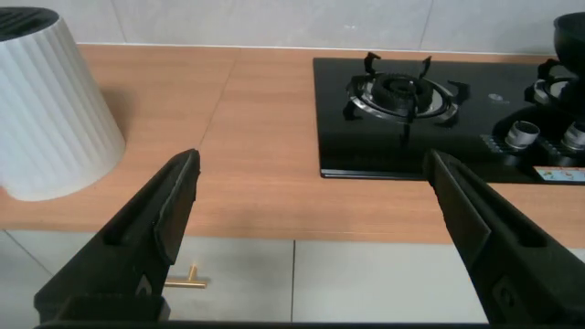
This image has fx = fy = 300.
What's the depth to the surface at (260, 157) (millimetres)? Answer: Close to 458 millimetres.
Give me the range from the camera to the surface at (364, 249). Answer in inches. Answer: Close to 14.9 inches.
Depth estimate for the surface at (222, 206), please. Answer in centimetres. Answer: 38.8 centimetres or so.
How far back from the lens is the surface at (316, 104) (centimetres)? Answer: Approximately 56.0 centimetres.
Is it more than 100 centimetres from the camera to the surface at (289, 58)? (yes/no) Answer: No
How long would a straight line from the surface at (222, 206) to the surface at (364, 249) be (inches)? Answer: Around 7.5 inches, point to point.
